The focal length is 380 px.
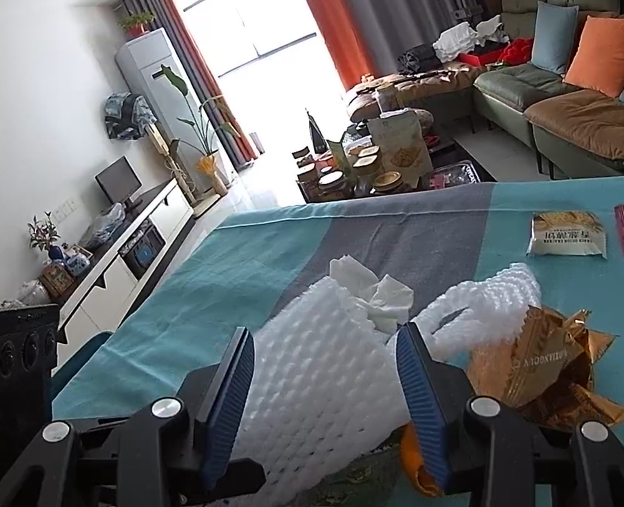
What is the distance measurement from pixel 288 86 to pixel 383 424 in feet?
12.618

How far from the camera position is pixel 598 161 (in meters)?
0.938

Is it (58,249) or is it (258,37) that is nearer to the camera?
(58,249)

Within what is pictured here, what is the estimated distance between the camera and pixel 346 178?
1.165 meters

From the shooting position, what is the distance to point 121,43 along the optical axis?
10.168ft

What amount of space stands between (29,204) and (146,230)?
2.714 ft

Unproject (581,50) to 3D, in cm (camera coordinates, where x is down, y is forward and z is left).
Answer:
(-91.6, 123.4, -121.9)

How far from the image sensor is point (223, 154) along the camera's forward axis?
140.01 inches

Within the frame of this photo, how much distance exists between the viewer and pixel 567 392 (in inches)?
5.44

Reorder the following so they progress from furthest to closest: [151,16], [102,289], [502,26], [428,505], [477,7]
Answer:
[151,16] > [477,7] > [502,26] > [102,289] > [428,505]

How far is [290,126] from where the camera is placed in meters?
3.789

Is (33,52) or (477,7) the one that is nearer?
(33,52)

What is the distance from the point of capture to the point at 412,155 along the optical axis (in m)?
1.093

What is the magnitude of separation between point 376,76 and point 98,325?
308.9cm

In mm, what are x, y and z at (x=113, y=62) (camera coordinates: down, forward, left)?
(-1784, 2952, 1900)

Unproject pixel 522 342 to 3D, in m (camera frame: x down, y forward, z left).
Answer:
(0.034, 0.126, -0.079)

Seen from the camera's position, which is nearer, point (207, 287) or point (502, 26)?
point (207, 287)

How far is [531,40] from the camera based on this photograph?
1813 mm

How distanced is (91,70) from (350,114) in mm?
2289

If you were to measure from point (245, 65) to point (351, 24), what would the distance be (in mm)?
1136

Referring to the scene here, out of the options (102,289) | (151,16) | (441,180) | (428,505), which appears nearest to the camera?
(428,505)

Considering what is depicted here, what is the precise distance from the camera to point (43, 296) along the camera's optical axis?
1.691 metres

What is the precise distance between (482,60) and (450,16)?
128.4 centimetres
